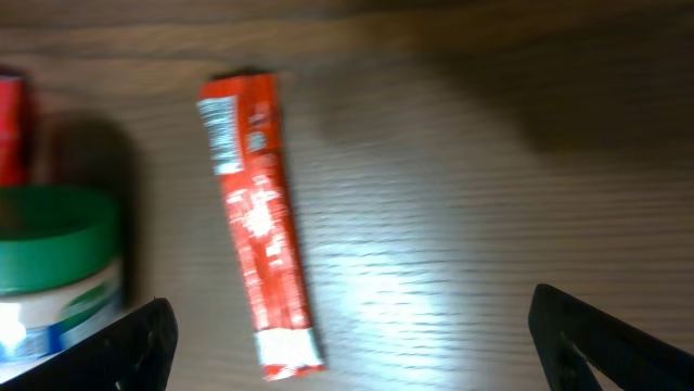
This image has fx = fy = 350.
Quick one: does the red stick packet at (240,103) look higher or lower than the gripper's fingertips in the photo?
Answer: higher
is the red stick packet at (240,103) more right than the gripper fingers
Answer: nope
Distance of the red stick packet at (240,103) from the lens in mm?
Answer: 150 millimetres
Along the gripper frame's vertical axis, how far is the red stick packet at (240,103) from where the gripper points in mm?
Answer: up by 44 millimetres
